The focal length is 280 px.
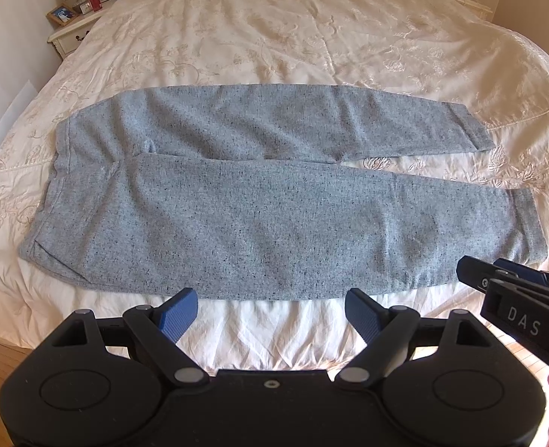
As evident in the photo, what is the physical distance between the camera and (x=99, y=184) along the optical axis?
1.221 feet

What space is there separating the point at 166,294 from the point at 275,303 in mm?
127

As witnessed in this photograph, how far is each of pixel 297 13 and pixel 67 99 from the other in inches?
25.73

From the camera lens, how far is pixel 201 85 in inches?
18.59

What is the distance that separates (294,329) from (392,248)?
154 mm

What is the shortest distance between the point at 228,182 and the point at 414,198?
0.256 metres

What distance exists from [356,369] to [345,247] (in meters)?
0.271

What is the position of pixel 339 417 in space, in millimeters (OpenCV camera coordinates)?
(13, 40, 46)

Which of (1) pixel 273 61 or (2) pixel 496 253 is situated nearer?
(2) pixel 496 253

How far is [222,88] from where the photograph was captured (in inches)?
17.83

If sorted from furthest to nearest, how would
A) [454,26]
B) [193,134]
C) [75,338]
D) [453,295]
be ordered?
[454,26] → [193,134] → [453,295] → [75,338]

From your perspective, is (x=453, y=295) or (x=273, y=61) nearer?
(x=453, y=295)

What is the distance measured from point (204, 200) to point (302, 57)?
1.242 feet

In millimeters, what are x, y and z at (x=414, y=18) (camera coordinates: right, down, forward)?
(441, -646, 619)

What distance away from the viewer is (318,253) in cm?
32.1

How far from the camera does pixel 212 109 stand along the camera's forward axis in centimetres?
43.7

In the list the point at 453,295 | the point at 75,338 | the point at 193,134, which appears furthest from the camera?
the point at 193,134

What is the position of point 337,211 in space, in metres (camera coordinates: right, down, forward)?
(0.080, -0.015, 0.350)

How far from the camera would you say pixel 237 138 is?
40.3 centimetres

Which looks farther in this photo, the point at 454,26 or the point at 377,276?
the point at 454,26

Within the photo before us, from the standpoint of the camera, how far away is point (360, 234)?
0.330 meters

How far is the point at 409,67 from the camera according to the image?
1.618ft

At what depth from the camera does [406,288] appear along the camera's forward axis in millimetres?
303
